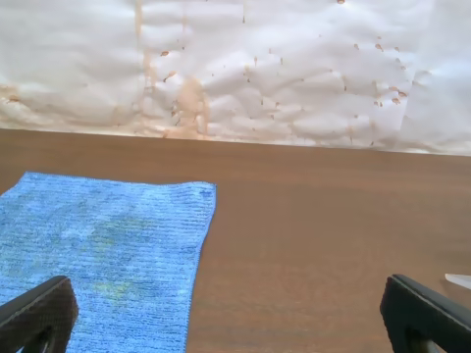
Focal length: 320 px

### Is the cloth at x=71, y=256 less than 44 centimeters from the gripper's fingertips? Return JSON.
{"value": true}

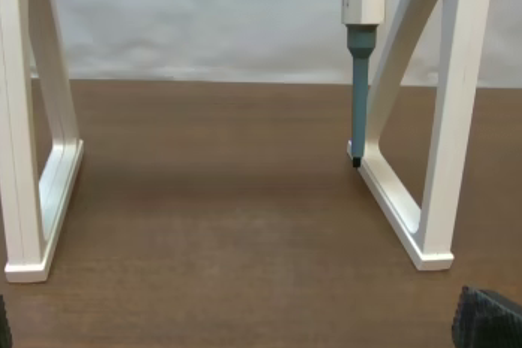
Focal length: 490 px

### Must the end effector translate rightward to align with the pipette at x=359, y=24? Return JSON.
{"value": true}

